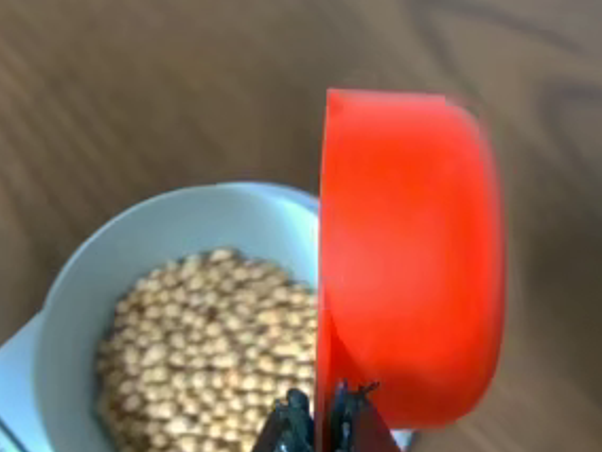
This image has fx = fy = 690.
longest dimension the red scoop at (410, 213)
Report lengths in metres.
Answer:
0.057
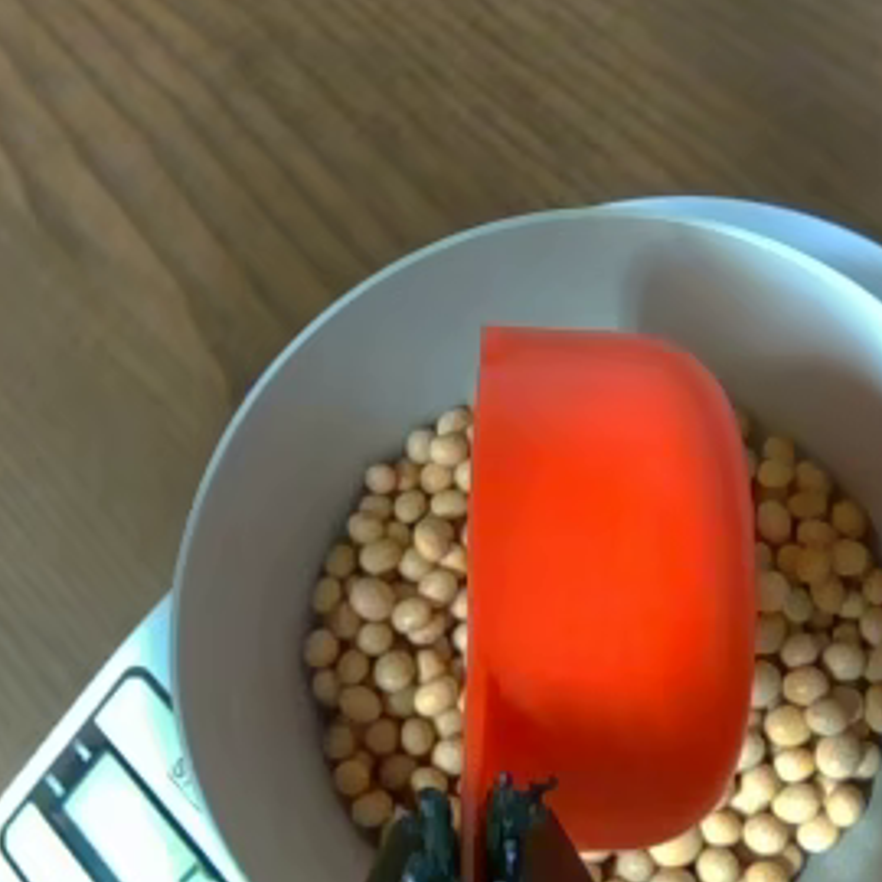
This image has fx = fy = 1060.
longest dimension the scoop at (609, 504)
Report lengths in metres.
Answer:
0.056
